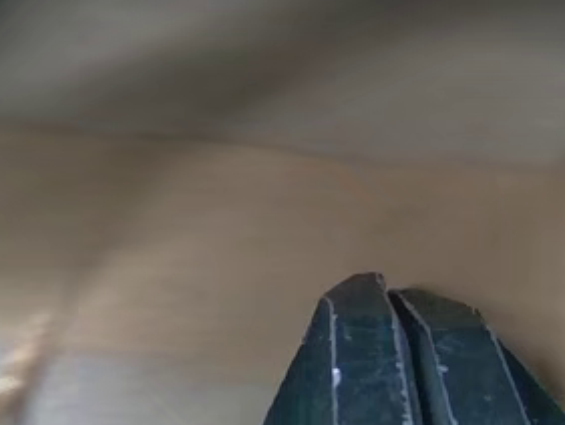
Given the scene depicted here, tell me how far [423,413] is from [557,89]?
0.238 ft

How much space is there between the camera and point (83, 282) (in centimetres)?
11.4

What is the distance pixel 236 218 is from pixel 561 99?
5.4 cm

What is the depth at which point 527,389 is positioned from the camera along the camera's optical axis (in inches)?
2.75

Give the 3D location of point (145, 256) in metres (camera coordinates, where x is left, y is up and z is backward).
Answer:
(0.019, -0.006, -0.116)

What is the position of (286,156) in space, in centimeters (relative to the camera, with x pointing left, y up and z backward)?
(-0.1, 0.9, -12.5)

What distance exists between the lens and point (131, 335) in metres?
0.108

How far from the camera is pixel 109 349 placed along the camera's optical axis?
4.22 inches

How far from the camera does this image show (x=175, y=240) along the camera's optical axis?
0.117 meters

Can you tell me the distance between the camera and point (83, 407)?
0.337ft

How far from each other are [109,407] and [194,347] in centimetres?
1.3

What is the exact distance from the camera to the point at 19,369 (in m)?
0.107

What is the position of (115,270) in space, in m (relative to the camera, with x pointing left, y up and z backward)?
(0.024, -0.008, -0.115)

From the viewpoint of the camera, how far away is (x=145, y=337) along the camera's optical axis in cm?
10.8

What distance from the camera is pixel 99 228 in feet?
0.393
